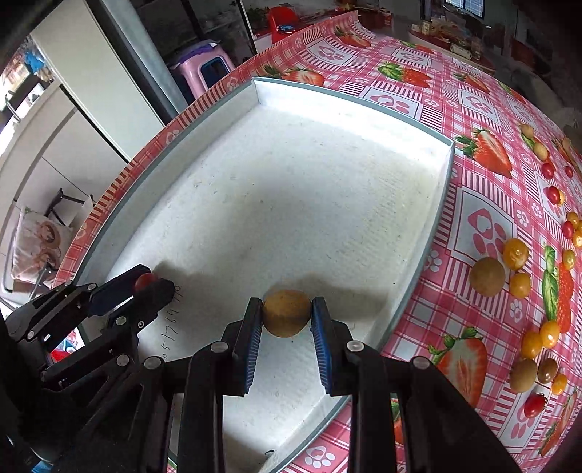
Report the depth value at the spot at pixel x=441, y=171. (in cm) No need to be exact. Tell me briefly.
Along the camera's viewing axis, the spot at pixel x=441, y=171 is 14 cm out.
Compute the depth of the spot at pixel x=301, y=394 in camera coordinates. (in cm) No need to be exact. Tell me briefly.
In camera coordinates, the spot at pixel x=301, y=394 has a depth of 11 cm.
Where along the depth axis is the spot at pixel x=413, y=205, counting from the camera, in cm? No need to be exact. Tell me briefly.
Along the camera's viewing axis, the spot at pixel x=413, y=205 is 14 cm out.
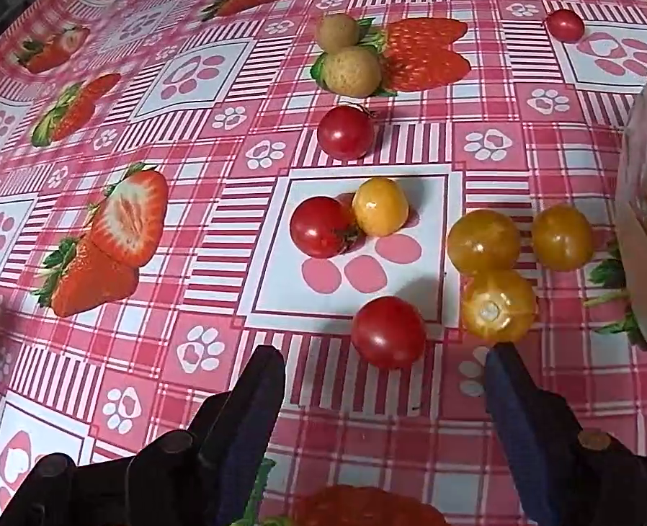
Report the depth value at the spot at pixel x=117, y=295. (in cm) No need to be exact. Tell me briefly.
Along the camera's viewing axis, the spot at pixel x=117, y=295 is 18 cm out.
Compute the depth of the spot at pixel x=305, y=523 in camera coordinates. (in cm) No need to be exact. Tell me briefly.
In camera coordinates, the spot at pixel x=305, y=523 has a depth of 11 cm.
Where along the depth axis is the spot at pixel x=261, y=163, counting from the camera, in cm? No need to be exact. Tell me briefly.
Along the camera's viewing axis, the spot at pixel x=261, y=163 is 19 cm out.
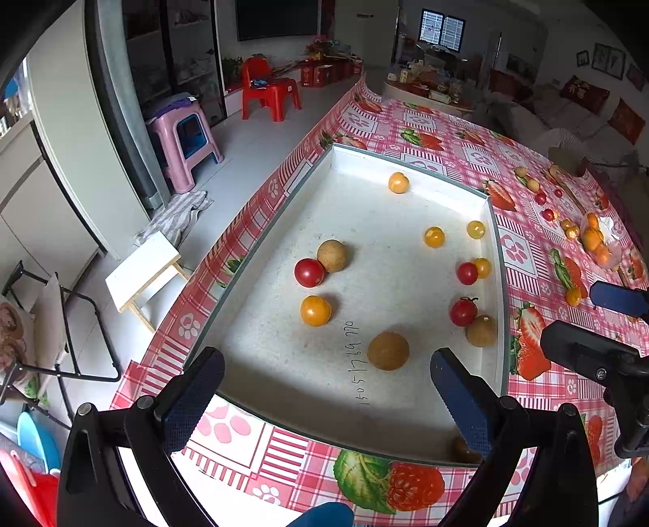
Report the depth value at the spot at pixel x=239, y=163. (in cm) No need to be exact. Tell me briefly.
Along the camera's viewing axis, the spot at pixel x=239, y=163 is 129 cm out.
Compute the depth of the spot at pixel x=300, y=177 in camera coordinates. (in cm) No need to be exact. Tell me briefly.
In camera coordinates, the spot at pixel x=300, y=177 has a depth of 27 cm.
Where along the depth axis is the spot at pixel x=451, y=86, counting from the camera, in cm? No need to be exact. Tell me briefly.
Along the camera's viewing axis, the spot at pixel x=451, y=86 is 137 cm out.
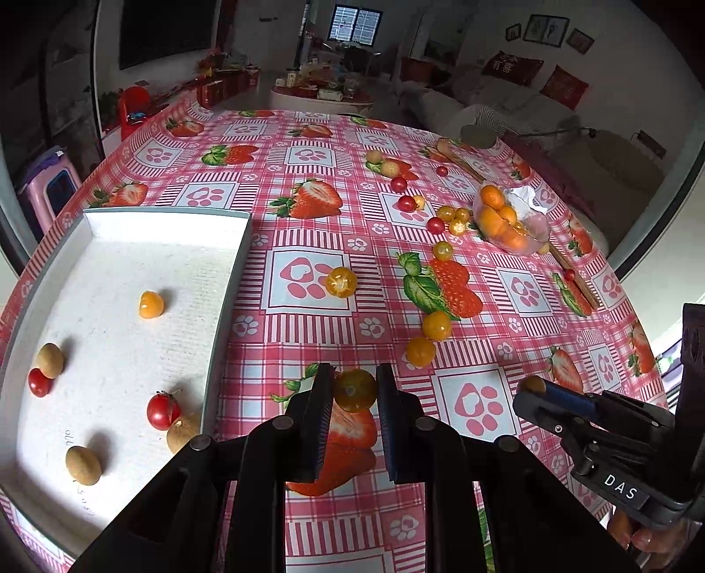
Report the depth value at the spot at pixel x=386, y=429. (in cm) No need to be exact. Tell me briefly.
Along the camera's viewing axis, the spot at pixel x=386, y=429 is 8 cm out.
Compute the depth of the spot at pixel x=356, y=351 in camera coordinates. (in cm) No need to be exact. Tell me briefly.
In camera coordinates, the spot at pixel x=356, y=351 has a depth of 20 cm.
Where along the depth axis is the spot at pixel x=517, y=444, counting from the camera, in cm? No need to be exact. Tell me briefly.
Along the camera's viewing axis, the spot at pixel x=517, y=444 is 6 cm out.
